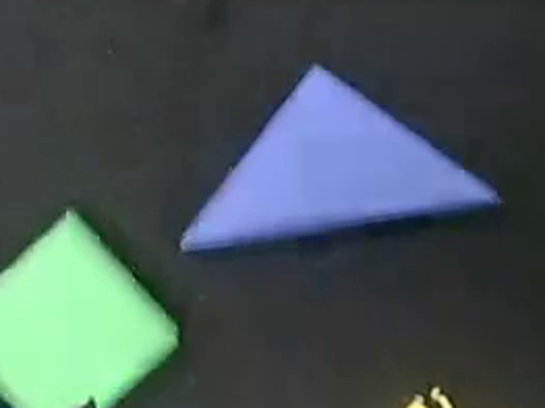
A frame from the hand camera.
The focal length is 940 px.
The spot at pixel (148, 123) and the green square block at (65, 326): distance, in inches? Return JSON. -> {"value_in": 1.9}
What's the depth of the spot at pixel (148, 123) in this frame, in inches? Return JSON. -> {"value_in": 8.0}
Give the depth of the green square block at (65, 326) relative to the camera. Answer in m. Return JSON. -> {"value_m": 0.192}
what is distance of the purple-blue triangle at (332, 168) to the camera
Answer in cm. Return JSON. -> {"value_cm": 20.6}
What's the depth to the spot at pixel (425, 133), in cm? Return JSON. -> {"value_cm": 20.8}
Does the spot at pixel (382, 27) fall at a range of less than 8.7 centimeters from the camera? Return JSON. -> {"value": false}
